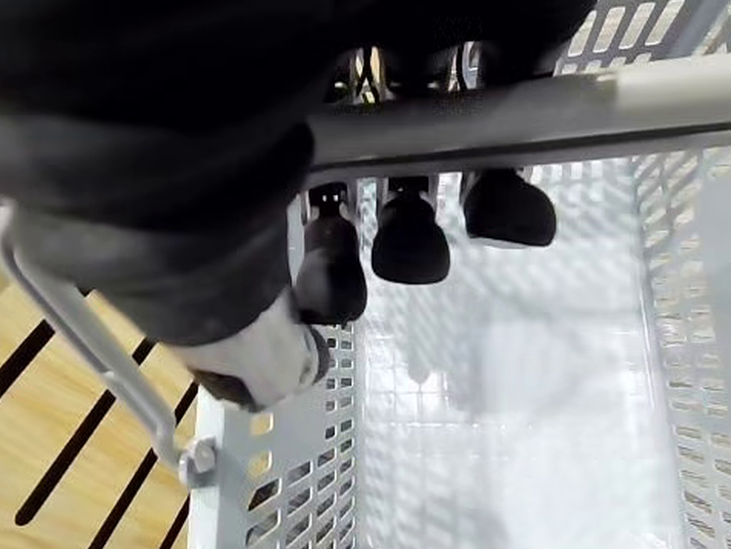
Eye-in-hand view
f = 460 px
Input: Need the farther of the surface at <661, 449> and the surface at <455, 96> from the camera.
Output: The surface at <661, 449>.
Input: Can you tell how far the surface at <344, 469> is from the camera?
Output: ~0.312 m.
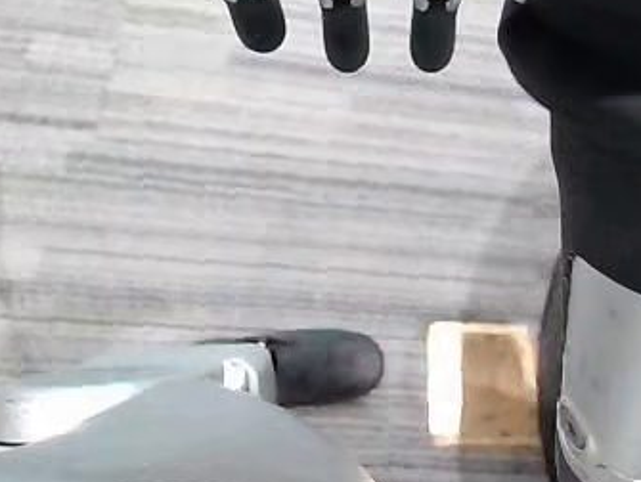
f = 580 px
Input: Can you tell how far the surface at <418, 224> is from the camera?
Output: ~0.595 m.
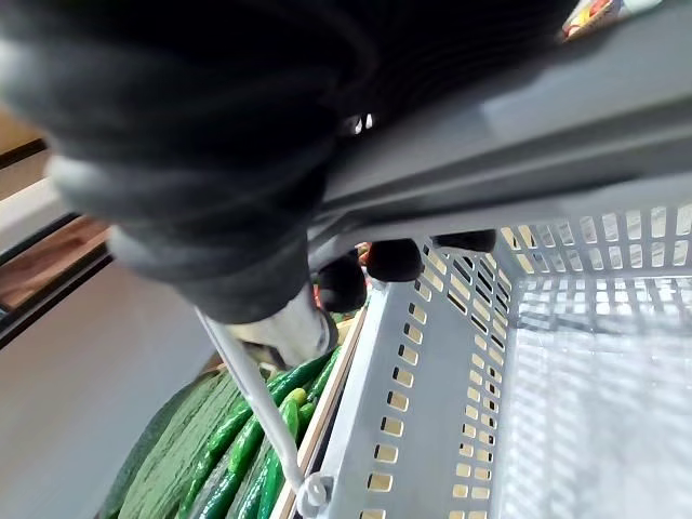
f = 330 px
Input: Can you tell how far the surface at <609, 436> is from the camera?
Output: ~0.243 m.
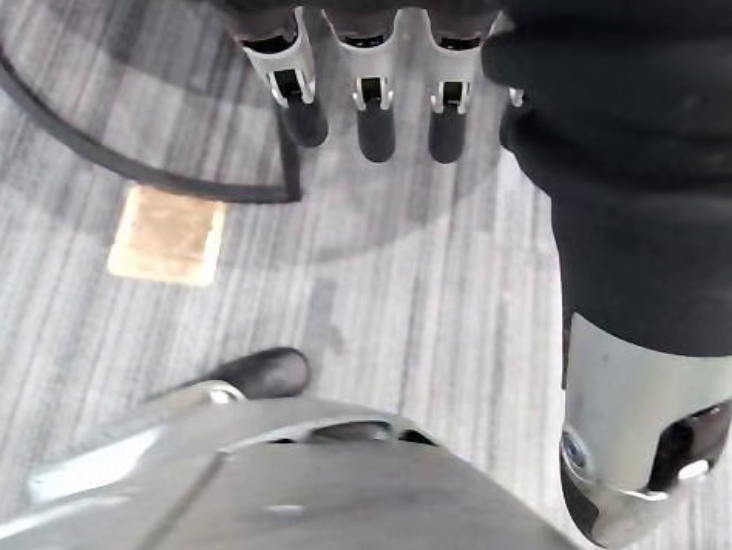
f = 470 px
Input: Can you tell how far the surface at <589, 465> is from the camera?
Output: ~0.099 m.
